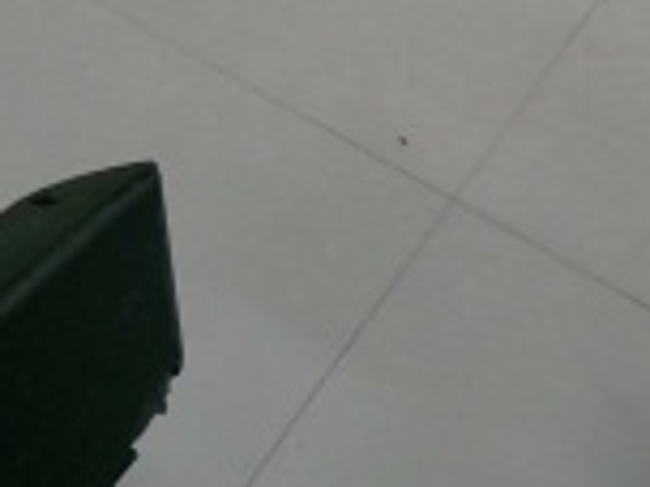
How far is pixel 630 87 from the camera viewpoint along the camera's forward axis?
18.4 centimetres

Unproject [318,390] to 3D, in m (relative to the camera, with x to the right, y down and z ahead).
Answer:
(0.000, 0.027, 0.180)

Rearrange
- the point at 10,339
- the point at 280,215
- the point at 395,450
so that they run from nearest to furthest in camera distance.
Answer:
the point at 10,339
the point at 395,450
the point at 280,215

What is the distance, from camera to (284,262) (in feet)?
0.633

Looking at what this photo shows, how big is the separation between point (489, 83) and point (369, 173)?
3.2 centimetres

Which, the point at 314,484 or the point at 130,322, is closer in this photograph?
the point at 130,322

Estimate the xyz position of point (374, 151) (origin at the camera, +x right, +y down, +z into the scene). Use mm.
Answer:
(11, -19, 197)

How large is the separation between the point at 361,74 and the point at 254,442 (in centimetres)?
7.9

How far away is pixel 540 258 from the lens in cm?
17.7

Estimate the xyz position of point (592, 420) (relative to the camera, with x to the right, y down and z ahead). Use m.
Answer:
(0.047, 0.032, 0.162)

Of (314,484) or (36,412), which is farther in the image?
(314,484)

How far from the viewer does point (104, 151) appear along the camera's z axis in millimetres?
217

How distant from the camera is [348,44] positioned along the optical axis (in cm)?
21.0

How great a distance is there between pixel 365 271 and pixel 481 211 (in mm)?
25

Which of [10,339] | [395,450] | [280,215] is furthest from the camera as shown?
[280,215]

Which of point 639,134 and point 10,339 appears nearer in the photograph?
point 10,339

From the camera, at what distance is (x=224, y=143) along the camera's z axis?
0.209 meters

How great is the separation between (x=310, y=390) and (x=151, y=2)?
106 mm

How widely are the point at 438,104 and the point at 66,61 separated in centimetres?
9.0

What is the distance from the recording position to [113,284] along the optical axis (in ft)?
0.279

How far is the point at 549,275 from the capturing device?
0.175 metres

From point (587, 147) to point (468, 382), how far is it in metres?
0.053

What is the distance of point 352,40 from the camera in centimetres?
21.0
